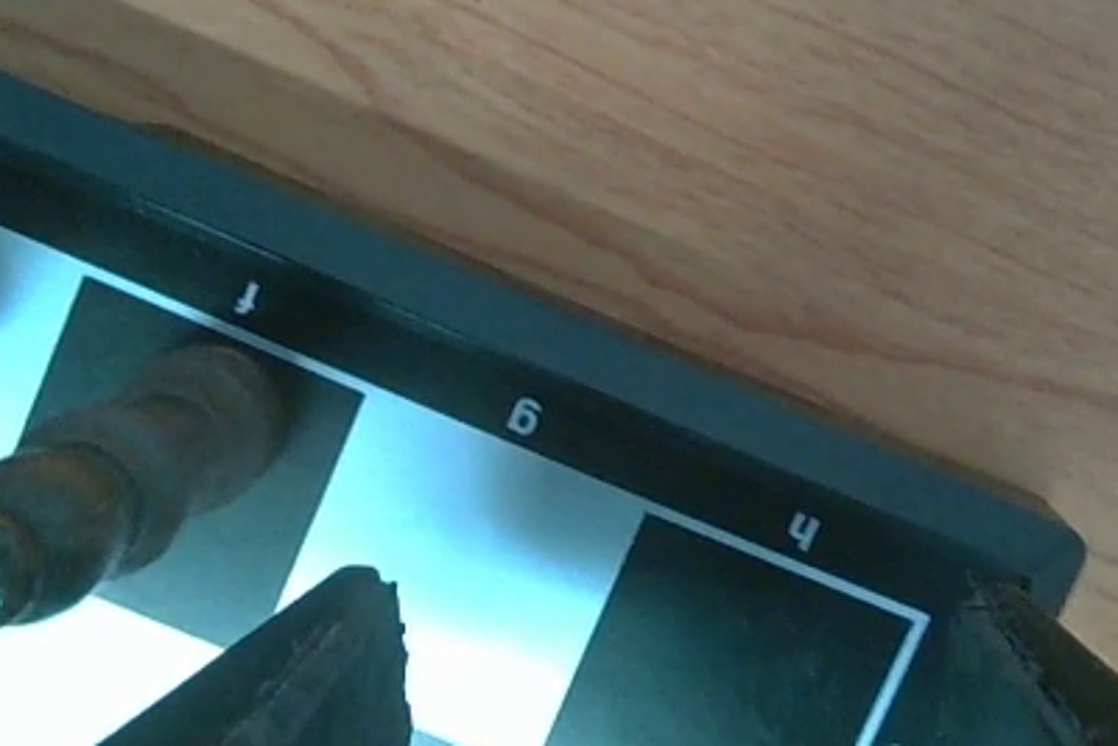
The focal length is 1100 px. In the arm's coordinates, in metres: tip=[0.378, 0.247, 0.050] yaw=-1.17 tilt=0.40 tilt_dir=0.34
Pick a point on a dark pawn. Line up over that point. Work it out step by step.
Dark pawn: pixel (99, 490)
Where the gripper would land: (682, 563)
Offset right in the image ≈ -0.044 m
Offset up in the image ≈ 0.016 m
Image right, in the arm's axes = (cos(yaw), sin(yaw)) = (cos(-1.17), sin(-1.17)) = (0.390, -0.921)
Image up, in the arm's axes = (-sin(yaw), cos(yaw)) = (0.921, 0.390)
Move = offset right × image right + offset up × image up = -0.044 × (0.390, -0.921) + 0.016 × (0.921, 0.390) = (-0.002, 0.047) m
Target = tip + move = (0.378, 0.247) + (-0.002, 0.047) = (0.376, 0.294) m
Distance to move = √((-0.002)² + 0.047²) = 0.047 m
Already lined up (within 0.02 m)? 0.047 ≥ 0.02, so no
